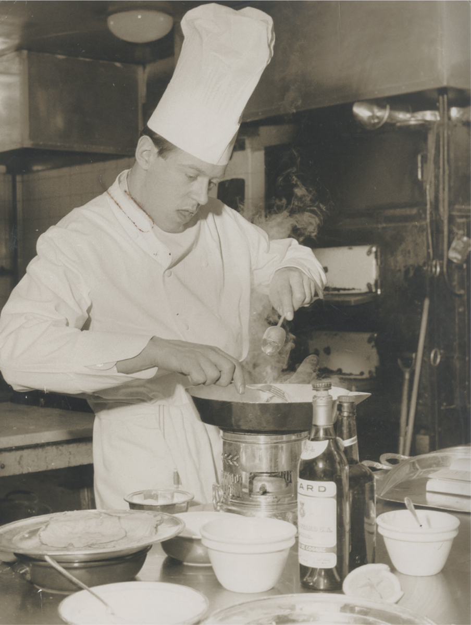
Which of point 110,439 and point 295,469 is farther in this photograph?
point 110,439

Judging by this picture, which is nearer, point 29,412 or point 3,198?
point 29,412

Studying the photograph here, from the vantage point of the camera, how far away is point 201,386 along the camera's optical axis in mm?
1495

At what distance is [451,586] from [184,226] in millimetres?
1410

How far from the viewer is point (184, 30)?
2.01m

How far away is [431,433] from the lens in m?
3.29

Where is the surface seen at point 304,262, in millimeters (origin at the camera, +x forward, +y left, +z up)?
(2143, -215, 156)

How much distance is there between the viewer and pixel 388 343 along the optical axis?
10.9 ft

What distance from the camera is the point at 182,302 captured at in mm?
2100

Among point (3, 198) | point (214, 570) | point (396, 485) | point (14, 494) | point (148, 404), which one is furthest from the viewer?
point (3, 198)

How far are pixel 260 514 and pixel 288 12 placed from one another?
10.2 ft

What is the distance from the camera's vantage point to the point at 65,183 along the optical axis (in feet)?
14.2

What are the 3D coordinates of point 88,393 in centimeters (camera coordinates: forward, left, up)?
(192, 41, -23)

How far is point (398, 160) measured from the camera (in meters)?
3.26

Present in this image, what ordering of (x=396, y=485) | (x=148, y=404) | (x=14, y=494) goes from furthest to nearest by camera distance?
(x=14, y=494) > (x=148, y=404) > (x=396, y=485)

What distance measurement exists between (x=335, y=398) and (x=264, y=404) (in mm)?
188

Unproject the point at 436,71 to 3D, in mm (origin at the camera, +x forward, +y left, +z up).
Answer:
(3125, -919, 1105)

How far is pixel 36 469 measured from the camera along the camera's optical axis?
290 cm

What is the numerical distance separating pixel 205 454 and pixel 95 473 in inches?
13.3

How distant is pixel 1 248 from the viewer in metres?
4.28

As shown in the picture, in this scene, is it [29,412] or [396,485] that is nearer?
[396,485]

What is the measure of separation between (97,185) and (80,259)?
7.98 ft

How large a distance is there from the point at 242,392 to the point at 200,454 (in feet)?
2.37
